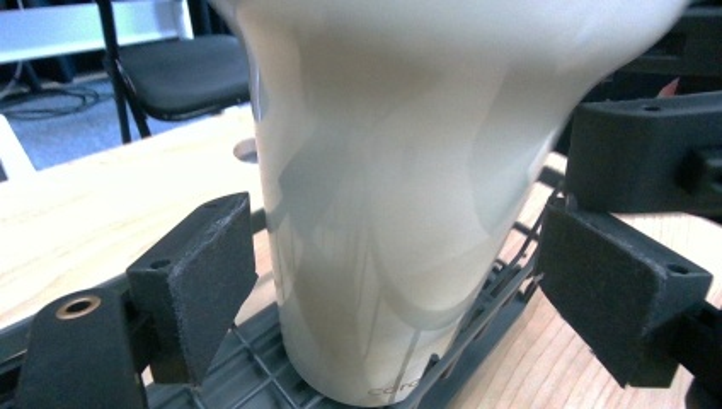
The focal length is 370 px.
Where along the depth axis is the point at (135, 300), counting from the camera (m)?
The point at (135, 300) is at a depth of 0.064 meters.
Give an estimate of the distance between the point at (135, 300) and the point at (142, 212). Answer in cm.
Measured in 3D, the distance from the point at (135, 300) to the point at (142, 212) is 25.7 centimeters.
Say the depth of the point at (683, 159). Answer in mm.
The camera sees the point at (683, 159) at a depth of 70 millimeters.
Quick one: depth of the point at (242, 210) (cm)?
The estimated depth of the point at (242, 210) from the camera is 8.9 centimeters.
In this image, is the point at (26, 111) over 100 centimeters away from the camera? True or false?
true
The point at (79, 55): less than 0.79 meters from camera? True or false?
false
